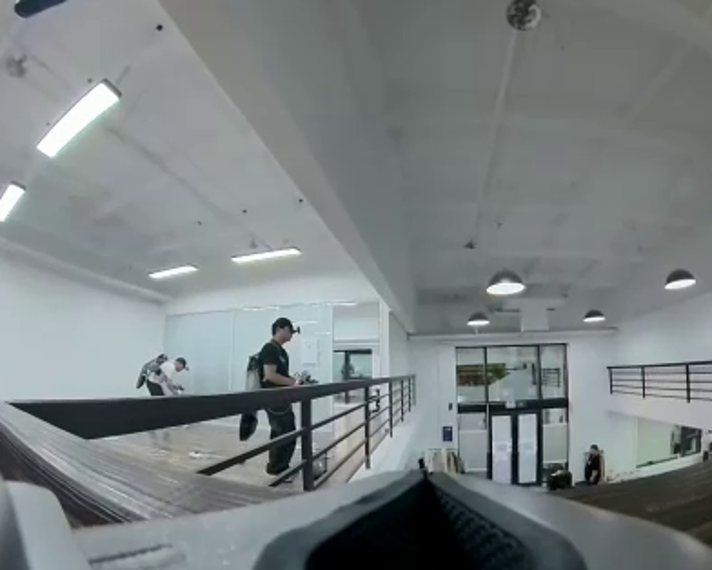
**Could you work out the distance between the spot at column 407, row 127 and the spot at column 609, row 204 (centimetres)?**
327.7 centimetres

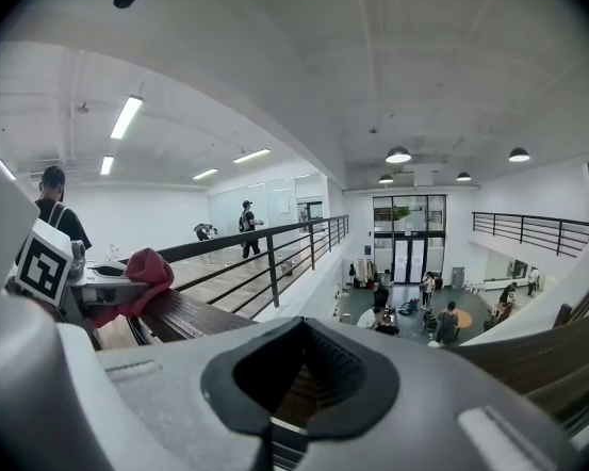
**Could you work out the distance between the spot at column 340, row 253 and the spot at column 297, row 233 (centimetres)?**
167.3 centimetres

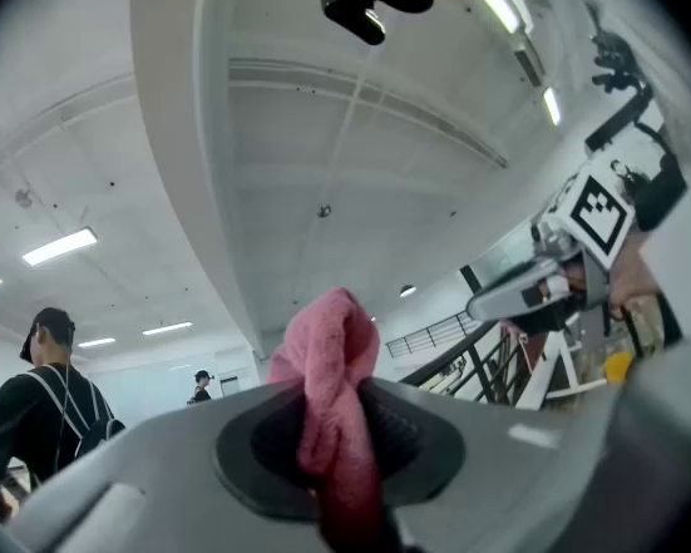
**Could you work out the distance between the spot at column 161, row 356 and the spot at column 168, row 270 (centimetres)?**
282.2 centimetres

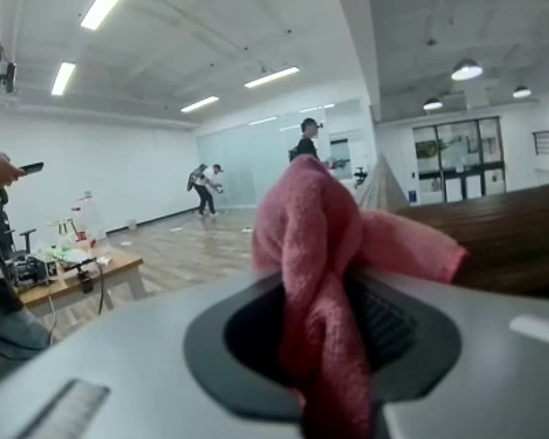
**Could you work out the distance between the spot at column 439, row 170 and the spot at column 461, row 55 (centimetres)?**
398.8 centimetres

